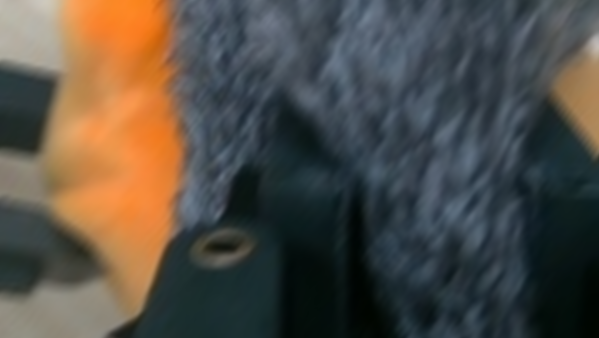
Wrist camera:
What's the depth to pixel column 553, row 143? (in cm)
8.0 cm.
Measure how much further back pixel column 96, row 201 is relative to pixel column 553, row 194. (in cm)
4.7 cm.
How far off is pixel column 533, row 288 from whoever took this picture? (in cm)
7.7 cm.
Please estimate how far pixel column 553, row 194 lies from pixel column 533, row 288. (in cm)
1.1 cm.
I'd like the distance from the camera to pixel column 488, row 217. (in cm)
7.3 cm.
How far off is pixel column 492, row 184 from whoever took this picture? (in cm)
7.3 cm.
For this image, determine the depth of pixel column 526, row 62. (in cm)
7.2 cm.
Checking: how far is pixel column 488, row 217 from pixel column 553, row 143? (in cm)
1.4 cm.
